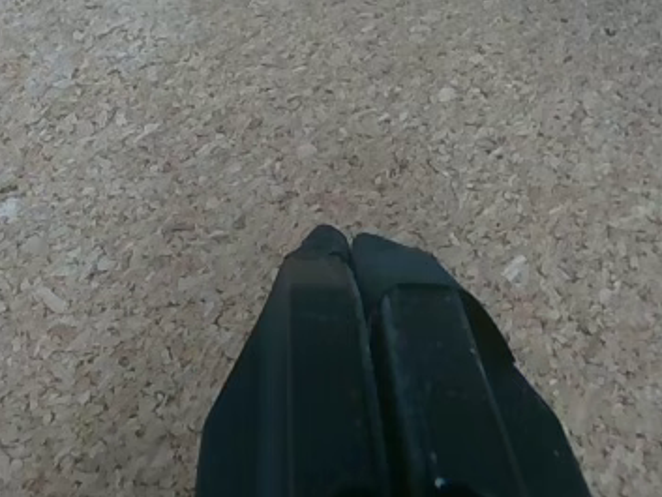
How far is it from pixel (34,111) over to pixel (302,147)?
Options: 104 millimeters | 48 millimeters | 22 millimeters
48 millimeters
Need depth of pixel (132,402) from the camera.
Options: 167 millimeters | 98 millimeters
98 millimeters
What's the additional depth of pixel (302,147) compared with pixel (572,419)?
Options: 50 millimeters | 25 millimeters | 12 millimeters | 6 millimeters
25 millimeters
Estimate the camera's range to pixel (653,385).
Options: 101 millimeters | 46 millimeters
101 millimeters
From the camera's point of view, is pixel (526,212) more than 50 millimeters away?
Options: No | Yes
Yes
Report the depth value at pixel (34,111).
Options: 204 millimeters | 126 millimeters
126 millimeters
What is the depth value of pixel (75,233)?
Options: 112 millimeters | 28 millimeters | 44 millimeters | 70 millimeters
112 millimeters
